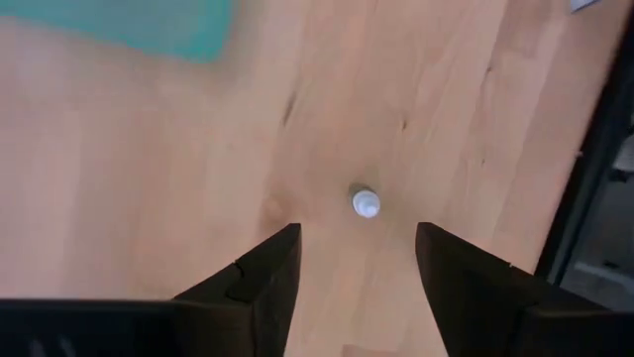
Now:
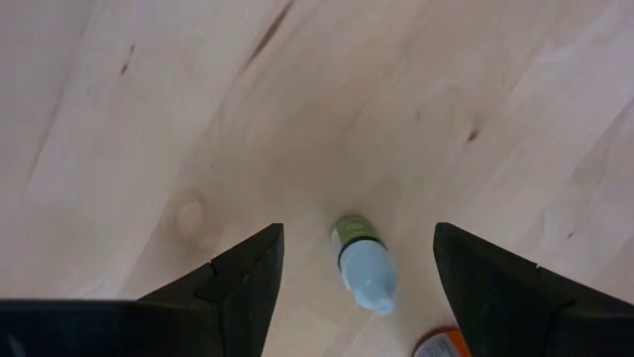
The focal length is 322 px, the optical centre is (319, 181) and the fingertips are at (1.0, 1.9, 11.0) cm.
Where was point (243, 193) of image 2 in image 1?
[297, 188]
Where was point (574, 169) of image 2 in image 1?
[468, 125]
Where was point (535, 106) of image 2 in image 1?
[434, 98]
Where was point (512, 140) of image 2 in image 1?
[427, 120]
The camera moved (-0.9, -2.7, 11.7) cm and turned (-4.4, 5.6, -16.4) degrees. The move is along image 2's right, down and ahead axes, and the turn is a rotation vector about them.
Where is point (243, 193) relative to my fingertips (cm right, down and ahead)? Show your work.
Match in image 1: (297, 188)
Lens distortion: small
Corrected for the turn = (297, 188) rotated by (4.4, -5.6, 16.4) degrees = (268, 152)
Disparity in y = 152 - 193 = -41 px
Pixels from centre = 152 - 181 = -29 px
Depth = (focal length × move down - pixels from centre × move ahead) / disparity = (322 × (-2.7) - (-29) × 11.7) / (-41) = (-869.4 - (-339.3)) / (-41) = -530.1 / (-41) = 12.9 cm
Right of the camera = (x - centre x) × depth / focal length = (243 - 319) × 12.9 / 322 = -3.0 cm
Down from the camera = (y - centre y) × depth / focal length = (193 - 181) × 12.9 / 322 = 0.5 cm
From the fingertips = (right, down, depth) - fingertips = (-3.0, 0.5, 12.9) - (1.0, 1.9, 11.0) = (-4.0, -1.4, 1.9) cm
Would the fingertips close on that exact spot? no
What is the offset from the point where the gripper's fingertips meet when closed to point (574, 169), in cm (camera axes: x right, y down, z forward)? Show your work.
Match in image 1: (468, 125)
Lens distortion: small
Corrected for the turn = (468, 125) rotated by (4.4, -5.6, 16.4) degrees = (446, 141)
Disparity in x = 446 - 574 = -128 px
Pixels from centre = 446 - 319 = 127 px
Depth = (focal length × move right - pixels from centre × move ahead) / disparity = (322 × (-0.9) - 127 × 11.7) / (-128) = (-289.8 - 1485.9) / (-128) = -1775.7 / (-128) = 13.9 cm
Right of the camera = (x - centre x) × depth / focal length = (574 - 319) × 13.9 / 322 = 11.0 cm
Down from the camera = (y - centre y) × depth / focal length = (169 - 181) × 13.9 / 322 = -0.5 cm
From the fingertips = (right, down, depth) - fingertips = (11.0, -0.5, 13.9) - (1.0, 1.9, 11.0) = (10.0, -2.4, 2.9) cm
Would the fingertips close on that exact spot? no
